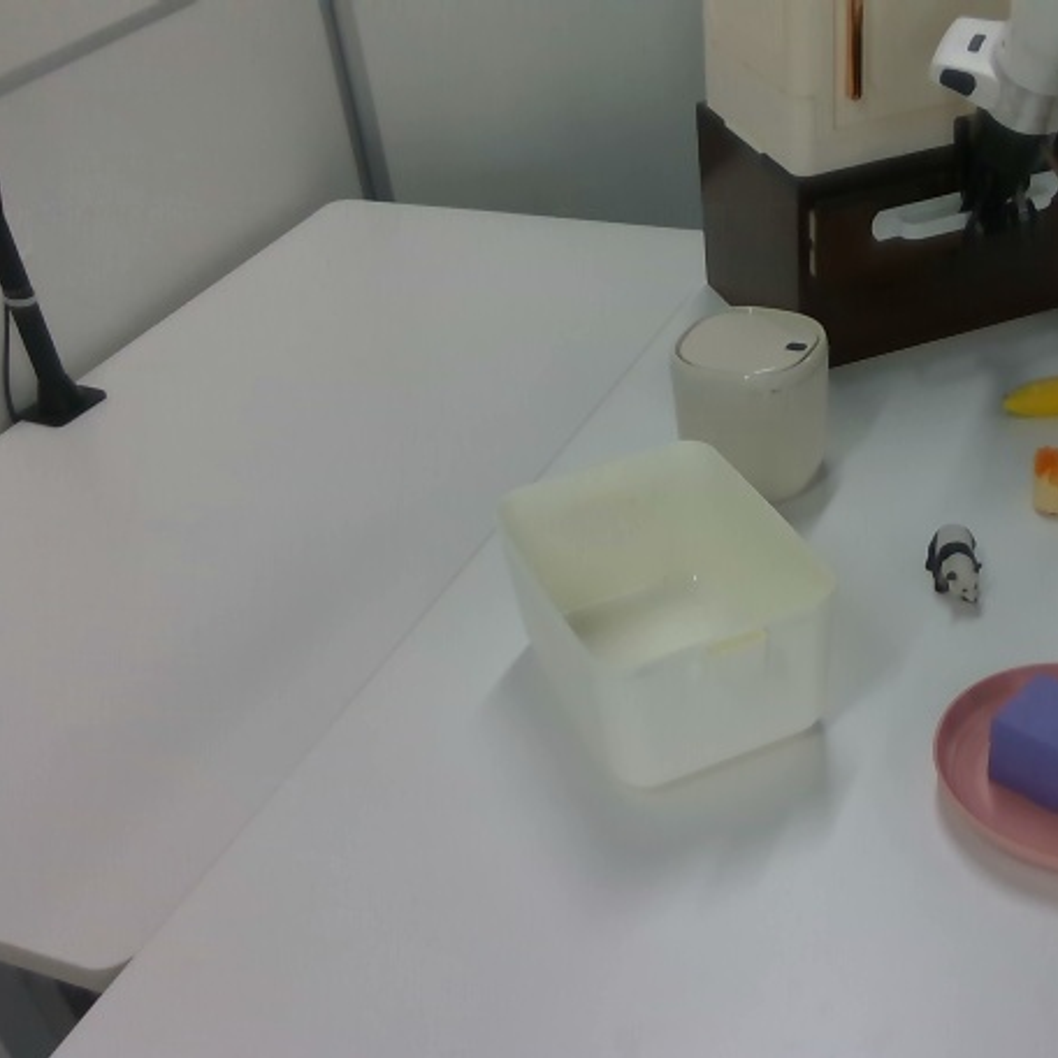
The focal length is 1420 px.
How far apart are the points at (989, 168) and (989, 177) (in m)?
0.008
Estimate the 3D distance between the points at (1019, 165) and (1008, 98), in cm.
8.4
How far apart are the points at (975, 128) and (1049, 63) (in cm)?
12.4
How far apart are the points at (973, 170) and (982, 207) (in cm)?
3.6
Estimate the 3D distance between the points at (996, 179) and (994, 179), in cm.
0.2
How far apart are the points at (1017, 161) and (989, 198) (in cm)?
7.4
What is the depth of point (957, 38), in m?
1.214
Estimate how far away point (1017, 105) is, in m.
1.190
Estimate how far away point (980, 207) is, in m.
1.344
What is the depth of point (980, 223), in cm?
136.5
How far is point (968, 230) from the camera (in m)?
1.383
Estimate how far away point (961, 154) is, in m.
1.349
